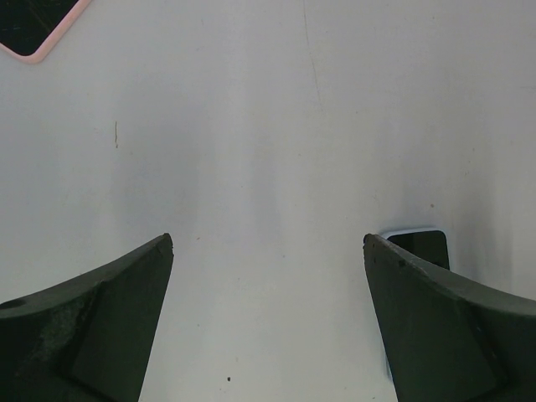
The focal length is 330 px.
Measured against the claw, the pink case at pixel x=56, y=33 lies left.
Aligning the TCP with the phone at pixel x=32, y=24 requires a shift to the left.
In the pointing direction, the distance still to close between the jaws and the phone at pixel x=32, y=24 is 237 millimeters.
